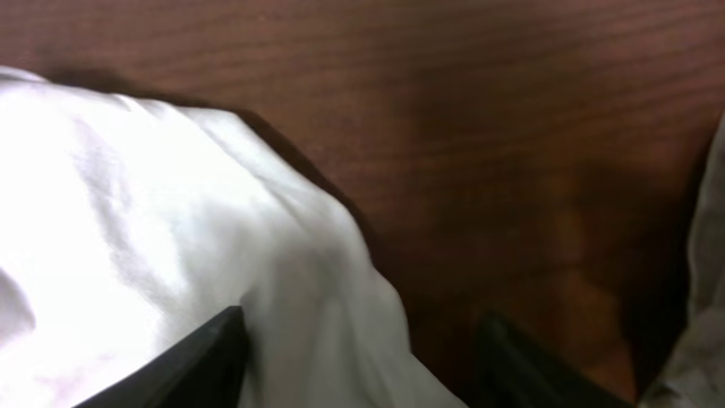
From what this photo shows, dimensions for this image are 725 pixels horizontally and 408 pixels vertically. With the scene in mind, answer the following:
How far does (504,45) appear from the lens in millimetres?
126

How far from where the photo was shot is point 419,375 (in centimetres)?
9.3

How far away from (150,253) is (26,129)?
50mm

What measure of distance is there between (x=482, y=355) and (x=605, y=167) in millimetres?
72

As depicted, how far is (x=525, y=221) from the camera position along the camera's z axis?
109 millimetres

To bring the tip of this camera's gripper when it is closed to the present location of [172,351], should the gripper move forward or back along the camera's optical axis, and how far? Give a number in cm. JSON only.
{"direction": "back", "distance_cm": 2.6}

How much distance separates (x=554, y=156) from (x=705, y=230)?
0.042 m

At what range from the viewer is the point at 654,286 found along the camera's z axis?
10.4 centimetres

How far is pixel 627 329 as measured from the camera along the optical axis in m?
0.101

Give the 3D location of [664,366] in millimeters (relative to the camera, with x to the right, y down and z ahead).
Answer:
(82, 44, 97)

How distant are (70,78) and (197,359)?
0.109m

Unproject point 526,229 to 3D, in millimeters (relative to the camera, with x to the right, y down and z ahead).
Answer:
(50, 8, 109)

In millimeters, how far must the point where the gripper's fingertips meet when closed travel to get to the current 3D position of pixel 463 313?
30

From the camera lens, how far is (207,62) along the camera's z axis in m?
0.122

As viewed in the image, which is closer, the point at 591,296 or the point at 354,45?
the point at 591,296

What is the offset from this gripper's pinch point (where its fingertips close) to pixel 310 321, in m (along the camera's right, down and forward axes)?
(-0.012, -0.004, 0.002)

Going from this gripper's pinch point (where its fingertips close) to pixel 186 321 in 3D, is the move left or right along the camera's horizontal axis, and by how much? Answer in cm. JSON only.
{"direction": "left", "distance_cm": 4.5}

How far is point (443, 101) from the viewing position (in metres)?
0.120

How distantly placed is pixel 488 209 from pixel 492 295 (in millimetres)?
25

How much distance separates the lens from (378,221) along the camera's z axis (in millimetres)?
109

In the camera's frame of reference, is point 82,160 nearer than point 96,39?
Yes

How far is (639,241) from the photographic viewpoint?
108 mm

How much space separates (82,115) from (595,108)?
15.8 centimetres

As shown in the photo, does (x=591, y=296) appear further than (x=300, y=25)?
No

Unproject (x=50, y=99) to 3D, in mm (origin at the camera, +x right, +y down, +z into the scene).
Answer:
(-88, -30, 104)
